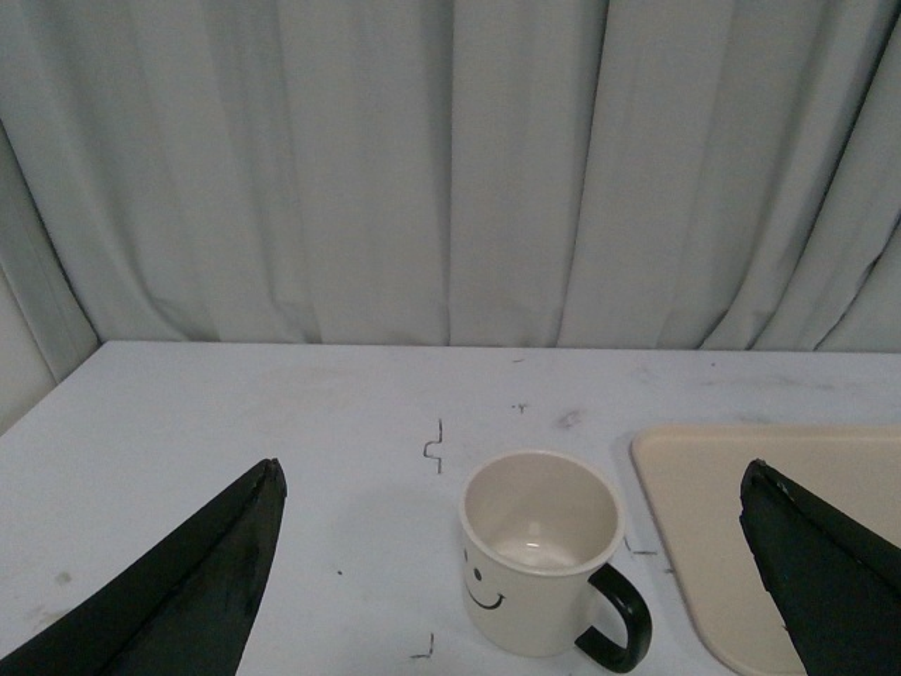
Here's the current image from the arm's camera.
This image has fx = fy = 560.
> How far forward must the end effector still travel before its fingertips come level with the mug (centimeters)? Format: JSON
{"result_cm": 19.7}
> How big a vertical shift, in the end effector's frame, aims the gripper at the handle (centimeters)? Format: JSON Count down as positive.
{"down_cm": 18.0}
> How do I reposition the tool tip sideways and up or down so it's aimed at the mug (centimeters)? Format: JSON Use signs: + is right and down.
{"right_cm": 5.2, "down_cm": 22.1}
